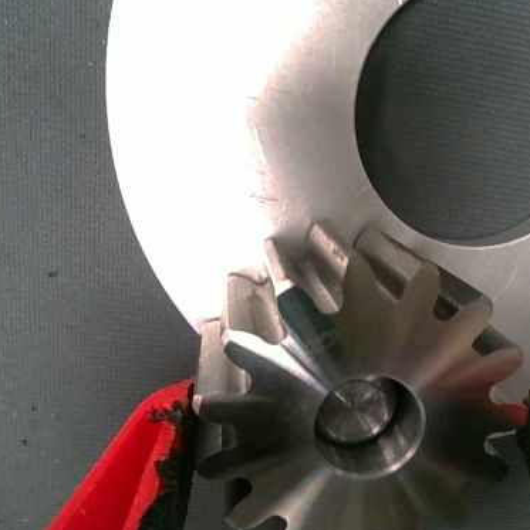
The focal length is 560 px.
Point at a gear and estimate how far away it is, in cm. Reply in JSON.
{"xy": [350, 401], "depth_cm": 8.4}
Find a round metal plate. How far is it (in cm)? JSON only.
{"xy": [246, 27], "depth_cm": 9.4}
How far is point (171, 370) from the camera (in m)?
0.12
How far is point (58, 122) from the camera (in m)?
0.10
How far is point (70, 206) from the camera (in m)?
0.10
